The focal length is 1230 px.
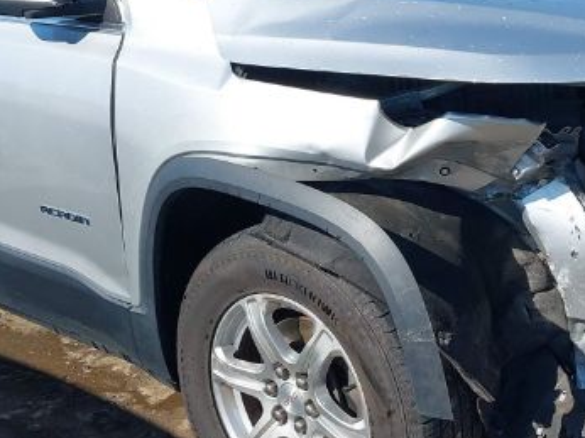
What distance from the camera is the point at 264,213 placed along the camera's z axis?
3.26 meters

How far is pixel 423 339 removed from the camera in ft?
8.98

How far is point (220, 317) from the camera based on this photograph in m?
3.23

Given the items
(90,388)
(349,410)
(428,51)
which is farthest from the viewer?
(90,388)

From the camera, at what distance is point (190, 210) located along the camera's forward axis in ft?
11.0

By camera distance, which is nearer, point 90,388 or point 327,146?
point 327,146

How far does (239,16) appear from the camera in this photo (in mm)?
3079

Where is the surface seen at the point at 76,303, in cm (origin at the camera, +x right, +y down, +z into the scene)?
(-66, 26, 381)

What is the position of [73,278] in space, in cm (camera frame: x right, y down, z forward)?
(-66, 18, 377)

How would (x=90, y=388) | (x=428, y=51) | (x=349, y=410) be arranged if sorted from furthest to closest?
1. (x=90, y=388)
2. (x=349, y=410)
3. (x=428, y=51)

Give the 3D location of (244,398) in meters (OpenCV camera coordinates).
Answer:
(-0.13, 0.48, 3.36)

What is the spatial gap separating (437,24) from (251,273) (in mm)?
783

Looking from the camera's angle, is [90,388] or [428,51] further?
[90,388]

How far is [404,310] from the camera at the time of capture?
9.01 ft

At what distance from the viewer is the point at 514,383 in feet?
9.58

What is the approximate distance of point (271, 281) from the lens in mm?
3039

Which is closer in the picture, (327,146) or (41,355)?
(327,146)

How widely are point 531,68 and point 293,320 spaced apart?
972 mm

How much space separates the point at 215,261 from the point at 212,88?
447mm

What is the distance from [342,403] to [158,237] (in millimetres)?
677

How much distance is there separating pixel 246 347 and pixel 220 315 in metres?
0.14

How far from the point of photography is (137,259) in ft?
11.4

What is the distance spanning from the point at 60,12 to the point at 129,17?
0.20 m
